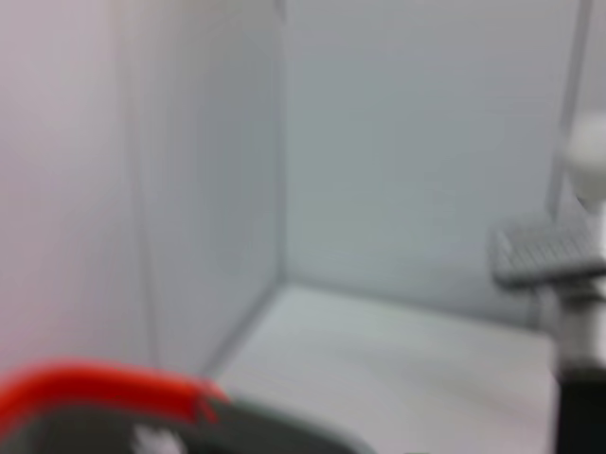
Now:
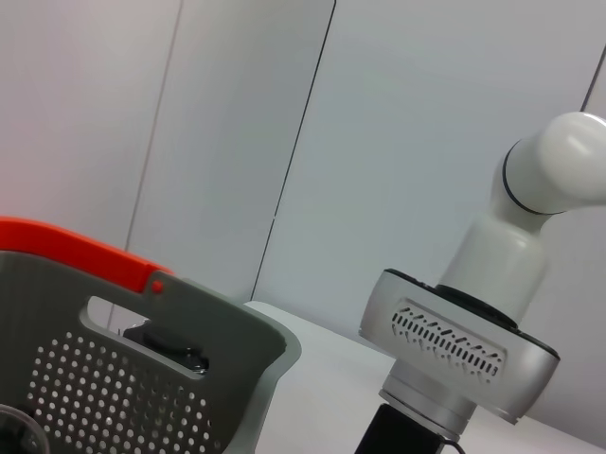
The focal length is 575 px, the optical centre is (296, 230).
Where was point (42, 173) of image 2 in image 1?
[50, 301]
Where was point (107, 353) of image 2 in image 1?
out of view
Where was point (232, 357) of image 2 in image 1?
out of view
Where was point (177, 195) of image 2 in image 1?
[194, 242]
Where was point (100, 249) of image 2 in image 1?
[137, 384]
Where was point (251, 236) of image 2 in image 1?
[276, 239]
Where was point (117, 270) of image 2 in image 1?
[162, 403]
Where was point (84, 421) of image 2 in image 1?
out of view
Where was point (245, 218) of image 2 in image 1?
[267, 226]
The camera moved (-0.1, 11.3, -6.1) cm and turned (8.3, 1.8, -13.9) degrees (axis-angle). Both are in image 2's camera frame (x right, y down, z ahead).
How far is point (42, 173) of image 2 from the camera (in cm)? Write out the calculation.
Same point in image 1: (50, 301)
Lens distortion: small
Corrected for the turn = (50, 301) rotated by (-8.3, -1.8, 13.9) degrees = (2, 322)
Parallax in y = 322 - 173 = 149 px
Pixels from centre = 322 - 230 = 92 px
Depth = (focal length * move down - pixels from centre * move ahead) / parallax = (575 * 11.3 - 92 * (-6.1)) / 149 = (6497.5 - (-561.2)) / 149 = 7058.7 / 149 = 47.4 cm
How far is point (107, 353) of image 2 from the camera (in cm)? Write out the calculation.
Same point in image 1: out of view, so can't triangulate
Depth: about 43.2 cm
